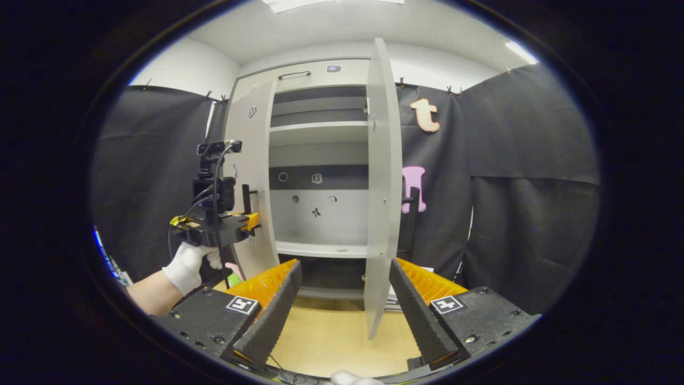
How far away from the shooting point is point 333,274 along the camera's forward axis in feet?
2.484

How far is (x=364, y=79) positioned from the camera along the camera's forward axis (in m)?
0.412

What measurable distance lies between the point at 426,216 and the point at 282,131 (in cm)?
97.3

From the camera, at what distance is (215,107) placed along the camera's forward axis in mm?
835

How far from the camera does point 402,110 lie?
0.929 m

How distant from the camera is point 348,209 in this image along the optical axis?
0.818m

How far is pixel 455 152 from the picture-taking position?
0.917 metres

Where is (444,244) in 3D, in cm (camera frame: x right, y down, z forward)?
(71.5, 38.5, 102.7)

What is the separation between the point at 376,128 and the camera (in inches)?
12.24

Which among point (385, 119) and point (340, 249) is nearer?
point (385, 119)

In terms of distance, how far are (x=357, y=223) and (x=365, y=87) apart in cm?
66.3

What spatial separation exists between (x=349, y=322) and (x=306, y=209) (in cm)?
66.7

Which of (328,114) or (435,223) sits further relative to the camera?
(435,223)

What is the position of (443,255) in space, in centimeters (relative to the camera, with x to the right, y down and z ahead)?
(73.4, 49.4, 104.4)

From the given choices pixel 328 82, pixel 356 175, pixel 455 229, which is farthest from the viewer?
pixel 455 229

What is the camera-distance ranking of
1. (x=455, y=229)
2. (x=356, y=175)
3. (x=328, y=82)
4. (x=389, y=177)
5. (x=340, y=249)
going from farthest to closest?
(x=455, y=229)
(x=356, y=175)
(x=340, y=249)
(x=328, y=82)
(x=389, y=177)

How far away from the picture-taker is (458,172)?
93.3cm

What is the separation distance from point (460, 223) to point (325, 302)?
1.028m

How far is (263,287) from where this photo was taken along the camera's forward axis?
95 millimetres

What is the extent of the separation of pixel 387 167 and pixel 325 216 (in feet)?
2.108

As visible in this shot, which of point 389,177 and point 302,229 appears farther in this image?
point 302,229

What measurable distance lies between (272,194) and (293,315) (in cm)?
71.1

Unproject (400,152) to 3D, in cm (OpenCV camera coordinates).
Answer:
(7.3, -6.4, 20.5)
